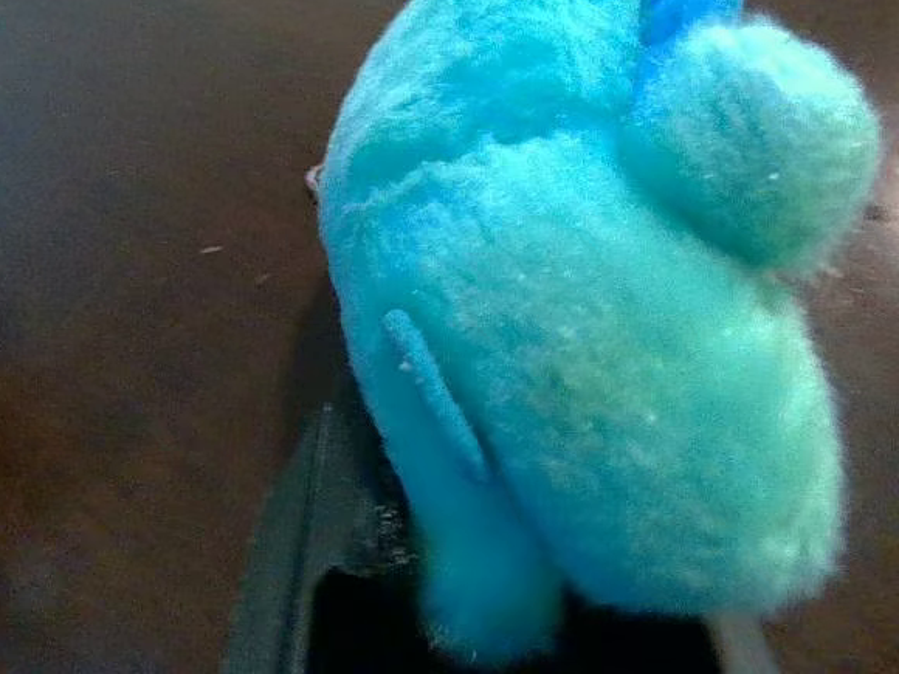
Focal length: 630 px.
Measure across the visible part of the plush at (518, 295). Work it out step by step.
True size: about 4.8 cm
Edge pixels: (337, 295), (794, 295)
Size in pixels = 794 - 337 = 457 px
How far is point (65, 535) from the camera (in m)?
0.101
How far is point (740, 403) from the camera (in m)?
0.056
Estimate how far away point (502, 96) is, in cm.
6.9
